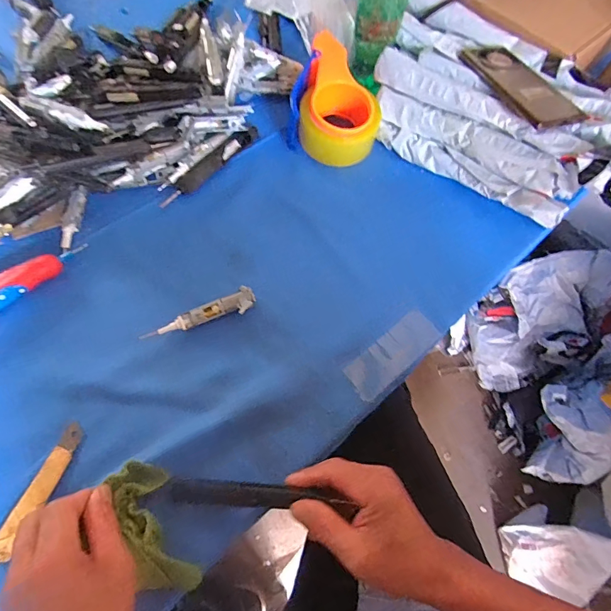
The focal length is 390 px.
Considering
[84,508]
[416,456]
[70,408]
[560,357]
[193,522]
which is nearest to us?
[84,508]

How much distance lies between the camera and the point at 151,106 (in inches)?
18.63

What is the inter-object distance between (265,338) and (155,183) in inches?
9.72

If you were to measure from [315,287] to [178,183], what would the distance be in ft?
0.722

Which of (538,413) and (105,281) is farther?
(538,413)

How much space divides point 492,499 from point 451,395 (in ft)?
0.830

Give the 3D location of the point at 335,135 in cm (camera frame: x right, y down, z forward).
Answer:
(3.8, -21.5, 49.6)

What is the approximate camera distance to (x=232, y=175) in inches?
19.68

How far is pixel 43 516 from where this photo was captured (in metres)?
0.287

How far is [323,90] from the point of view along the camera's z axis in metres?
0.519

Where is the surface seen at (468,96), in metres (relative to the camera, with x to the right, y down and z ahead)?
(0.198, -0.254, 0.478)

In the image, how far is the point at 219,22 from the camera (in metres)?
0.592

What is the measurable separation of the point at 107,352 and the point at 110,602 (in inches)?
8.75

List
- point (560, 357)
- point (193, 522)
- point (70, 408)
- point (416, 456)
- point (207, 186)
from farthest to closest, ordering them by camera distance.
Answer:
point (560, 357) → point (416, 456) → point (207, 186) → point (70, 408) → point (193, 522)

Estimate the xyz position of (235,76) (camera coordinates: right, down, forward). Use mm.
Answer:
(-95, -311, 534)

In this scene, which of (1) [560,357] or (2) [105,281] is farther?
(1) [560,357]

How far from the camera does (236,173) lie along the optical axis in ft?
1.641

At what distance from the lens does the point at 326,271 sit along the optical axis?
460mm

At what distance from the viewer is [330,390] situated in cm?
40.1

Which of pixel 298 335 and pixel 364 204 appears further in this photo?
pixel 364 204

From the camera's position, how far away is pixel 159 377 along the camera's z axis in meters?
0.404

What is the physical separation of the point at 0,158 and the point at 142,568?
45.3 cm

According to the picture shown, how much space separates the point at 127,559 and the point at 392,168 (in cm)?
50.3
